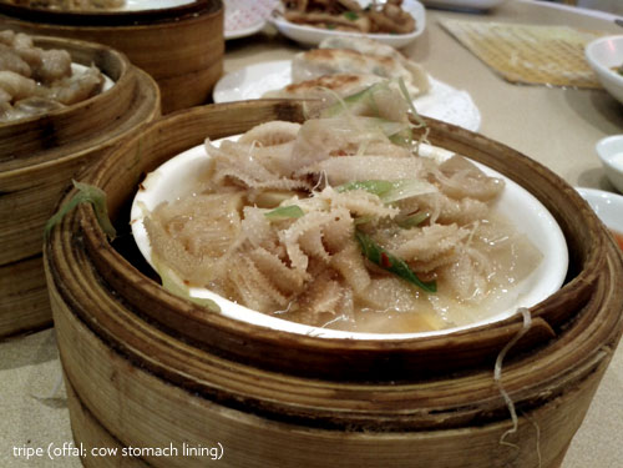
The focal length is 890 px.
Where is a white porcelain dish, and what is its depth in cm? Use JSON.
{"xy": [508, 201], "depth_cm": 27.9}
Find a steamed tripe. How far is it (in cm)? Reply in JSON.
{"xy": [347, 225], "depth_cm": 23.9}
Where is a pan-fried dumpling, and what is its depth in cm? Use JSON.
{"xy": [356, 66], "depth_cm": 49.3}
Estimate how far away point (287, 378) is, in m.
0.205
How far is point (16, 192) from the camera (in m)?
0.287
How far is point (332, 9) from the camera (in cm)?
64.2
